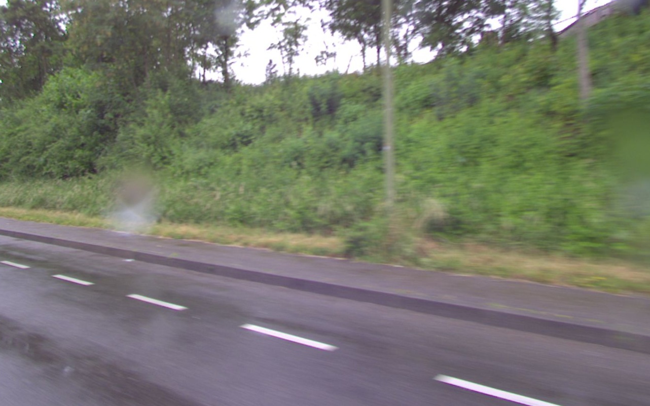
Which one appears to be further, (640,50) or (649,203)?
(640,50)

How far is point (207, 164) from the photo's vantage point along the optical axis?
1378 cm

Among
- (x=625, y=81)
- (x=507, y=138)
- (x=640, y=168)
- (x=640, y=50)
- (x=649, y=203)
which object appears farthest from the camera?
(x=640, y=50)

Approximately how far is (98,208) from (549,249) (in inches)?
451

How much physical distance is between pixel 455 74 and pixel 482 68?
0.92m

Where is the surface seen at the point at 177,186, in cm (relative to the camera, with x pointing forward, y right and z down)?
(1349, -403, -42)

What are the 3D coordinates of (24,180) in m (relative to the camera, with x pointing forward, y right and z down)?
(18.78, -11.73, -0.83)

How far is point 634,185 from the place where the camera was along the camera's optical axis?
7.41 meters

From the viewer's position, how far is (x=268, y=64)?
2172 centimetres

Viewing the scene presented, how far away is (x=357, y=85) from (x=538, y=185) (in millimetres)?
7203

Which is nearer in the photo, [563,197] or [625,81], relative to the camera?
[563,197]

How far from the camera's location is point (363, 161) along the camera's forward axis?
10.5 metres

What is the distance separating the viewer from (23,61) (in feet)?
92.9

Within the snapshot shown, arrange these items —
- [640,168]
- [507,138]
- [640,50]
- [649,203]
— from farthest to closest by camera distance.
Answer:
1. [640,50]
2. [507,138]
3. [640,168]
4. [649,203]

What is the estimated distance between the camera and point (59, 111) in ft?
68.6

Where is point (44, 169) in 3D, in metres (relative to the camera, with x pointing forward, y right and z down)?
(18.28, -10.61, -1.23)

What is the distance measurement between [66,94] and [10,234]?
447 inches

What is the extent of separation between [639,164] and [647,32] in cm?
525

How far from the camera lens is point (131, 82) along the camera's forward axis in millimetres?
19747

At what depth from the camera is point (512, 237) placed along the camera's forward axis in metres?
7.64

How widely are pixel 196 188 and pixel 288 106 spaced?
4.93 meters

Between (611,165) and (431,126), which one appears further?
(431,126)

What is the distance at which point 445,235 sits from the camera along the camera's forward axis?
804cm
